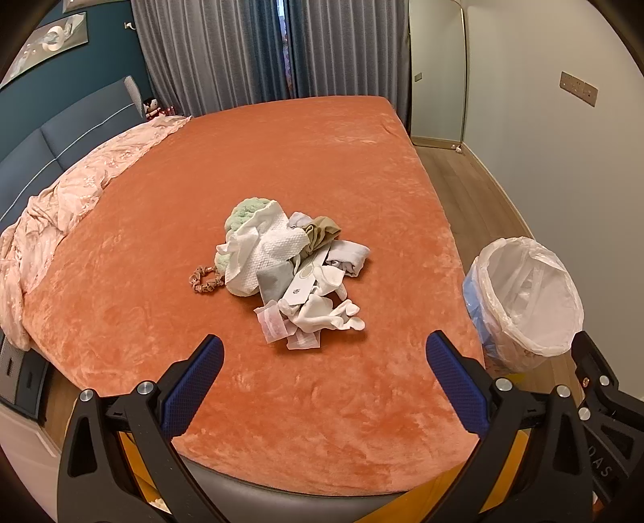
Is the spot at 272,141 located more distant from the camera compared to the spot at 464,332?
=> yes
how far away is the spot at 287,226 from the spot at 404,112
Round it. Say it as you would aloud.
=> one hundred ninety-five centimetres
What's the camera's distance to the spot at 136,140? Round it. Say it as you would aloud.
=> one hundred twelve centimetres
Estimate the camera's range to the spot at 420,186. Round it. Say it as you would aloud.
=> fifty-eight centimetres
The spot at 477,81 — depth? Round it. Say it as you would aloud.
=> one hundred twenty-five centimetres
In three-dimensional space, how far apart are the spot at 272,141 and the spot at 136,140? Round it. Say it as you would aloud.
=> one hundred ten centimetres
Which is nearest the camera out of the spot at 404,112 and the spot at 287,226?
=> the spot at 287,226
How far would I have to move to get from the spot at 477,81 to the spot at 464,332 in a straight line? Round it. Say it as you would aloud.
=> two hundred three centimetres
